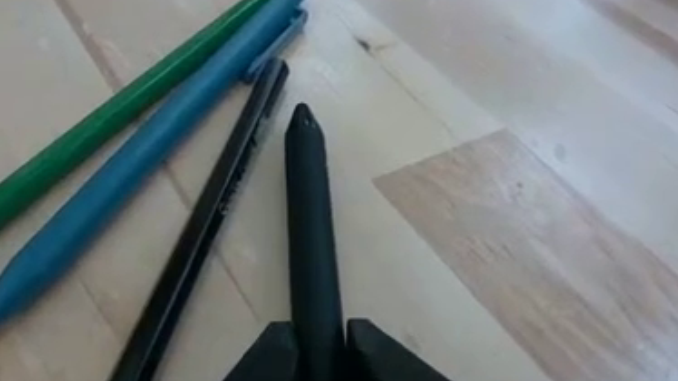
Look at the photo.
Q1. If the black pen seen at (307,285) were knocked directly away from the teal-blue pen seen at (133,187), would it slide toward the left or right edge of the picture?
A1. right

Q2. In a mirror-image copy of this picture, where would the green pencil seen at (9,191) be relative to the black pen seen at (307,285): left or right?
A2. right

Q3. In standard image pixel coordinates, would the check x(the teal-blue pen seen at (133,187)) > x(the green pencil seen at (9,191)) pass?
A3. yes

